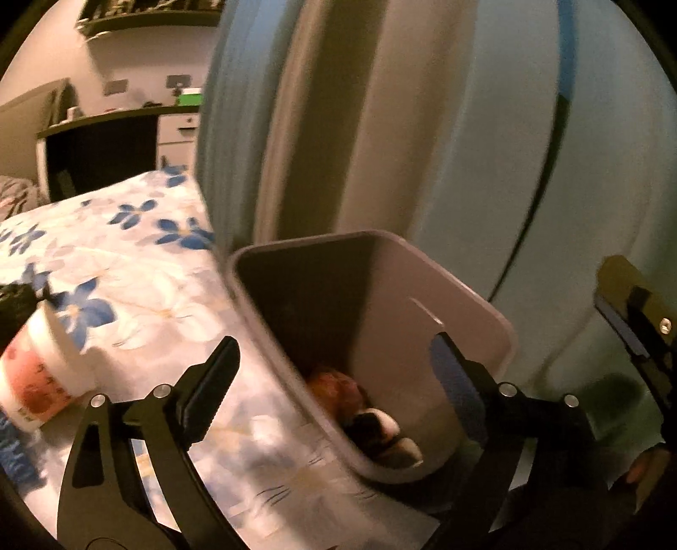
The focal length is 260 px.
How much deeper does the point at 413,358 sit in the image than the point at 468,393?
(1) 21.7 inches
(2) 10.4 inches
2
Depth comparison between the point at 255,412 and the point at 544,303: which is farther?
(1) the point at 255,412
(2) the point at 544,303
2
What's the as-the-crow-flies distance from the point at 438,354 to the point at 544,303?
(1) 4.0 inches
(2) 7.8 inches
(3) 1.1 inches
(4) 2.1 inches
2
